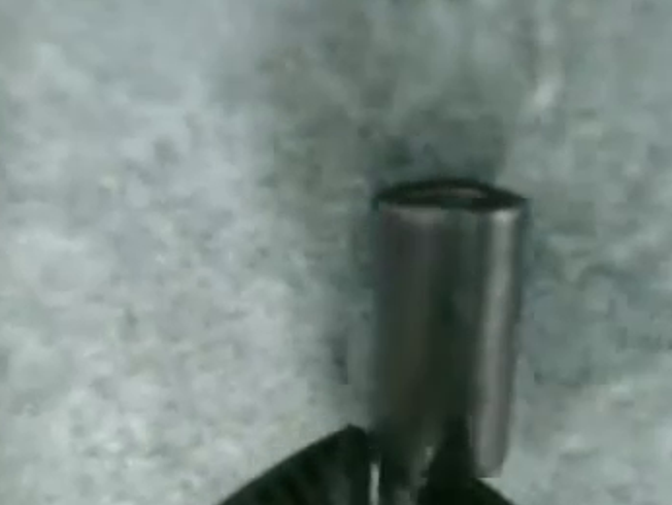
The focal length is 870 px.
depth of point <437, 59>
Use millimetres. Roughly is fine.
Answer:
115 millimeters.
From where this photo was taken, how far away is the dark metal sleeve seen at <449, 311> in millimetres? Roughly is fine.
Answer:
114 millimeters.
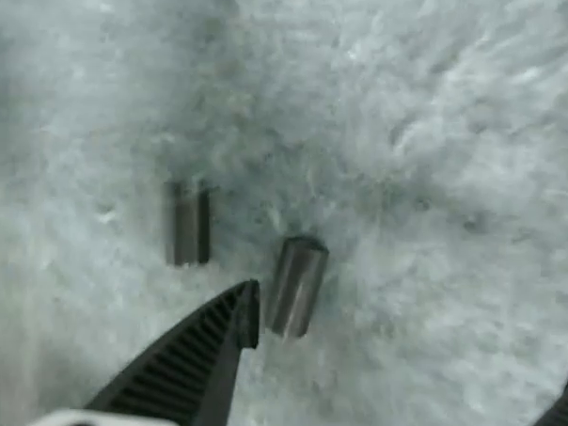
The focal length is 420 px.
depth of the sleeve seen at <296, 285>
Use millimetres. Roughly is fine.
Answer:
162 millimeters.
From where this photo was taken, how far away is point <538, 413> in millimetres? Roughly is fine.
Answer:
147 millimeters.
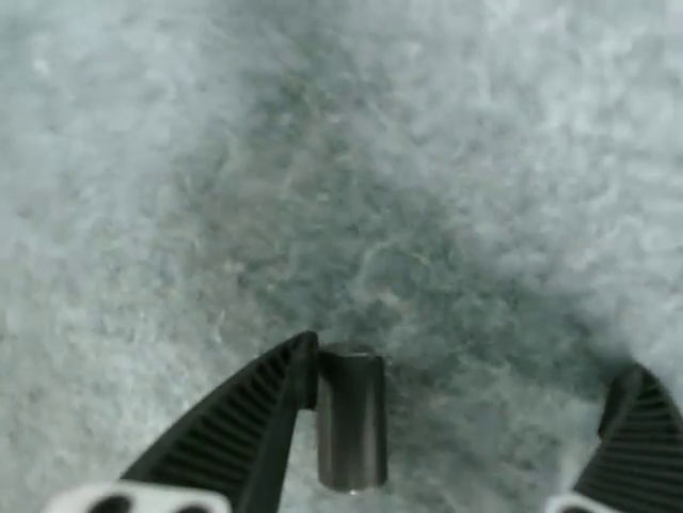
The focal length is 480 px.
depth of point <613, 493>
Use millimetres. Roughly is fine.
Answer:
80 millimeters.
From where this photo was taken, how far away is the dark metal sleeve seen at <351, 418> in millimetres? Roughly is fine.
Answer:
117 millimeters.
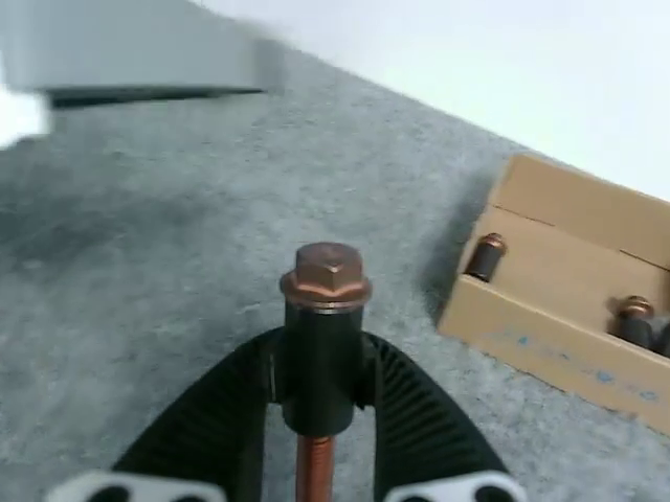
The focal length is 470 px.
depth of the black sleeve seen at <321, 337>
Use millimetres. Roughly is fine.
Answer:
111 millimeters.
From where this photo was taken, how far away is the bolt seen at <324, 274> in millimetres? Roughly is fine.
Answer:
109 millimeters.
